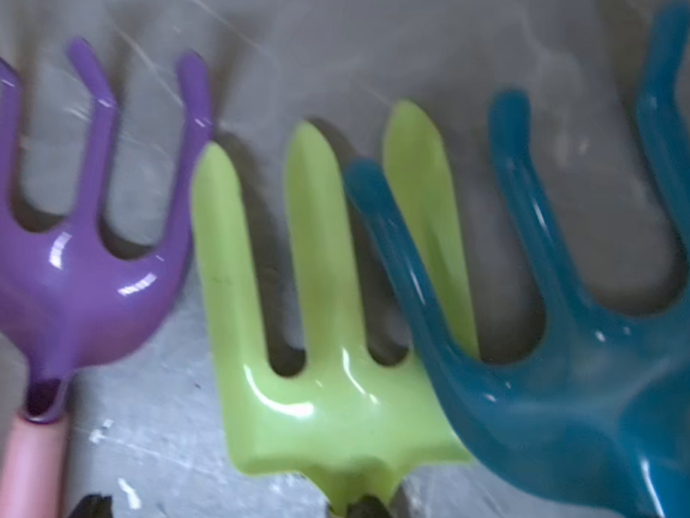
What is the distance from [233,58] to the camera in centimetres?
14.4

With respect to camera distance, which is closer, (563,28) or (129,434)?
(563,28)

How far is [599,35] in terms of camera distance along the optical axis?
5.49 inches

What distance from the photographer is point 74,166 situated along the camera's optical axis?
151 millimetres

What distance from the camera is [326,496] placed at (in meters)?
0.152

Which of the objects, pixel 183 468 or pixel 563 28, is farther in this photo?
pixel 183 468

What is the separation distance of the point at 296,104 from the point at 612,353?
0.096m

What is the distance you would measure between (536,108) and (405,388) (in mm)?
75

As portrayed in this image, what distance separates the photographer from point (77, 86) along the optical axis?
0.484 ft

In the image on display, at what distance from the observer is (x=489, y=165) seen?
0.144 metres

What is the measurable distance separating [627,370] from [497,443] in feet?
0.108

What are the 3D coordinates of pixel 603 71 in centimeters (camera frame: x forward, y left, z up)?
(14.0, -6.0, 4.3)

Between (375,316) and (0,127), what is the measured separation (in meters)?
0.136

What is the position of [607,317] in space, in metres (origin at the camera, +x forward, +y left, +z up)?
(0.143, -0.060, -0.013)

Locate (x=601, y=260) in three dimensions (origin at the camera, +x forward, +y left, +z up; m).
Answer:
(0.146, -0.060, 0.000)

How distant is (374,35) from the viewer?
14.2 centimetres

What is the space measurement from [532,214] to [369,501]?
0.262ft

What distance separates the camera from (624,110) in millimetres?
141

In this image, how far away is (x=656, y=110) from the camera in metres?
0.139

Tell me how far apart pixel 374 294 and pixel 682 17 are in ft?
0.304
